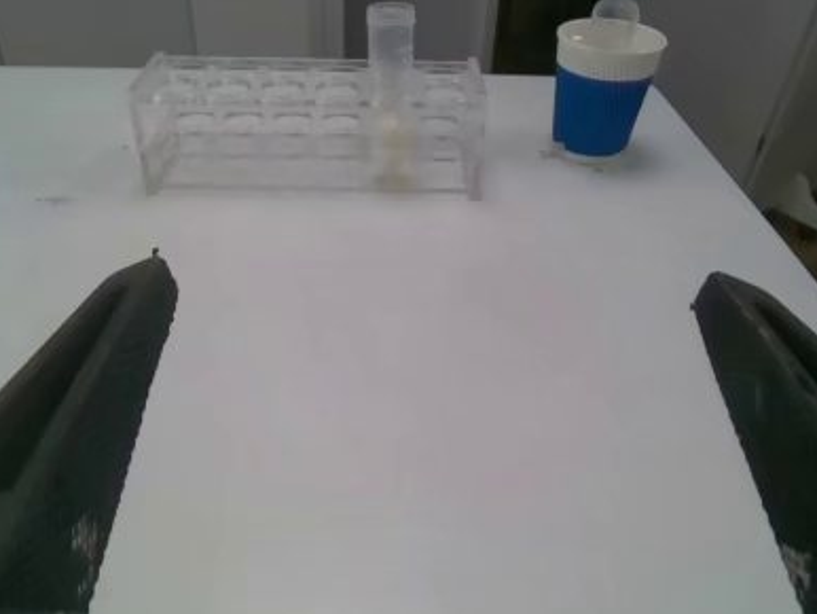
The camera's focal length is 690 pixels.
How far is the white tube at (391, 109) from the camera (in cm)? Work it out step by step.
Physical size ≈ 12.4 cm
Opposite edges: (390, 2), (393, 191)
Size in the image = √((393 − 390)² + (191 − 2)²) = 189 px
Depth = focal length × physical size / size in the image = 690 × 12.4 / 189 = 45.3 cm
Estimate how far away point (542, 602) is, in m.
0.260
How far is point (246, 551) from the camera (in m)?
0.275
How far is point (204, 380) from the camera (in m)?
0.346
